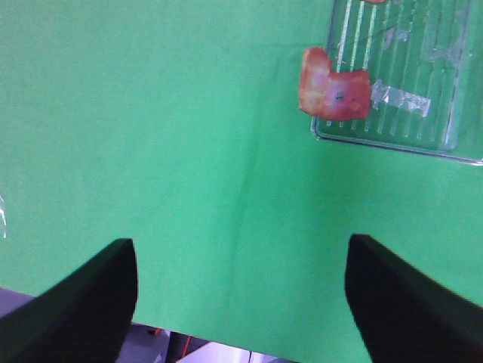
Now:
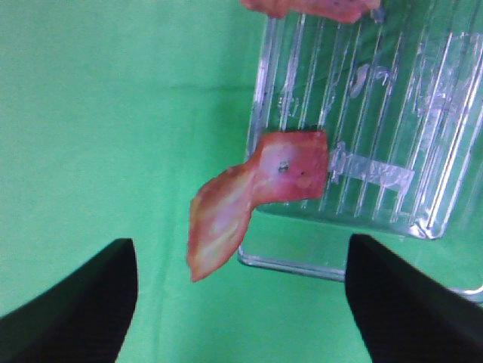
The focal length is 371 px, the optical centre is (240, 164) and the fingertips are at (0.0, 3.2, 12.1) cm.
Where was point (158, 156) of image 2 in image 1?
[250, 92]
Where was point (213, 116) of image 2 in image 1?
[291, 64]
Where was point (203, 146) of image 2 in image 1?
[282, 84]
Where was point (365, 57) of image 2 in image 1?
[391, 24]
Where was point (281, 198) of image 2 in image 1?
[338, 118]
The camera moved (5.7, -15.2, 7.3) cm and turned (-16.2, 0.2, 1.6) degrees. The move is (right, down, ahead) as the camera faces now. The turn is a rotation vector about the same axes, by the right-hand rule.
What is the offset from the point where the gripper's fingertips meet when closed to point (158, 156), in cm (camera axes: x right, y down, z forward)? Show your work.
In image 1: (250, 92)
Lens distortion: small
With the camera's turn undone = (250, 92) rotated by (16.2, -0.2, -1.6) degrees = (246, -27)
Disparity in y = -27 - 156 = -183 px
Pixels from centre = -27 - 164 = -191 px
Depth = (focal length * move down - pixels from centre * move ahead) / disparity = (371 * (-15.2) - (-191) * 7.3) / (-183) = (-5639.2 - (-1394.3)) / (-183) = -4244.9 / (-183) = 23.2 cm
Right of the camera = (x - centre x) * depth / focal length = (158 - 240) * 23.2 / 371 = -5.1 cm
Down from the camera = (y - centre y) * depth / focal length = (156 - 164) * 23.2 / 371 = -0.5 cm
From the fingertips = (right, down, depth) - fingertips = (-5.1, -0.5, 23.2) - (0.0, 3.2, 12.1) = (-5.1, -3.7, 11.1) cm
Between the fingers? no
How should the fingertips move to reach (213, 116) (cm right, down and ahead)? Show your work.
In image 1: (291, 64)
Lens distortion: small
With the camera's turn undone = (291, 64) rotated by (16.2, -0.2, -1.6) degrees = (291, -63)
Disparity in y = -63 - 116 = -179 px
Pixels from centre = -63 - 164 = -227 px
Depth = (focal length * move down - pixels from centre * move ahead) / disparity = (371 * (-15.2) - (-227) * 7.3) / (-179) = (-5639.2 - (-1657.1)) / (-179) = -3982.1 / (-179) = 22.2 cm
Right of the camera = (x - centre x) * depth / focal length = (213 - 240) * 22.2 / 371 = -1.6 cm
Down from the camera = (y - centre y) * depth / focal length = (116 - 164) * 22.2 / 371 = -2.9 cm
From the fingertips = (right, down, depth) - fingertips = (-1.6, -2.9, 22.2) - (0.0, 3.2, 12.1) = (-1.6, -6.1, 10.1) cm
Between the fingers? no
